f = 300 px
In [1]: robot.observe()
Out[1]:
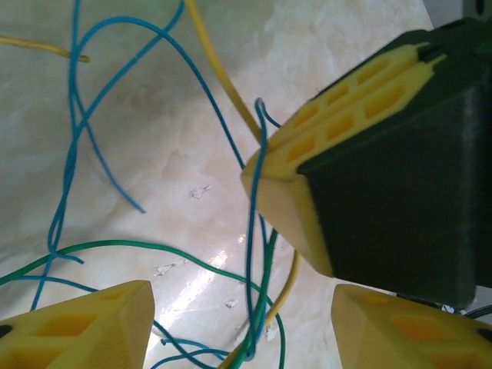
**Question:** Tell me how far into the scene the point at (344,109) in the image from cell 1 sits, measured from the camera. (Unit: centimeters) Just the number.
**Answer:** 8.2

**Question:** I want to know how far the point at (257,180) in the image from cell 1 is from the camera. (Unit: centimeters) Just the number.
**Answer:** 8.6

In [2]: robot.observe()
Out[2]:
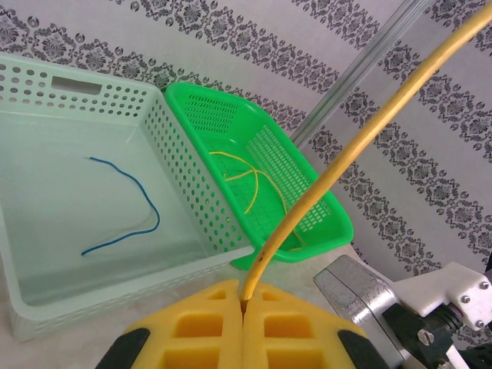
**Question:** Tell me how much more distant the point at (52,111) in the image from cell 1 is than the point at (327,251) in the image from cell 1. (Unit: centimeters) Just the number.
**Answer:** 7.7

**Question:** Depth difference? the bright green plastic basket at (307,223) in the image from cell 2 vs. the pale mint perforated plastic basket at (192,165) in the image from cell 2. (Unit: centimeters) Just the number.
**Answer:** 13.3

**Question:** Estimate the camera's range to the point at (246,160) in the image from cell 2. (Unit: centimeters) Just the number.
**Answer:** 66.7

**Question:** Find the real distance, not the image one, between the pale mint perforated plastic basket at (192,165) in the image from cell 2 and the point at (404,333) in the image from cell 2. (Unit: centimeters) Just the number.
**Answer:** 37.1

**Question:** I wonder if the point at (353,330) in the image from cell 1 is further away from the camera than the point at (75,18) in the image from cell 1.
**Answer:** Nope.

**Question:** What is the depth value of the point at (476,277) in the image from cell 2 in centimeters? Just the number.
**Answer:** 11.8

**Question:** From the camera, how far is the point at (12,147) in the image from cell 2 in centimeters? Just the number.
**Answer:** 37.7

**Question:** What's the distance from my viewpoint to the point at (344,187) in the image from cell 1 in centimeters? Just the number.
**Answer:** 6.5

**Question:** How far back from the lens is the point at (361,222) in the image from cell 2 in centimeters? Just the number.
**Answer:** 75.8

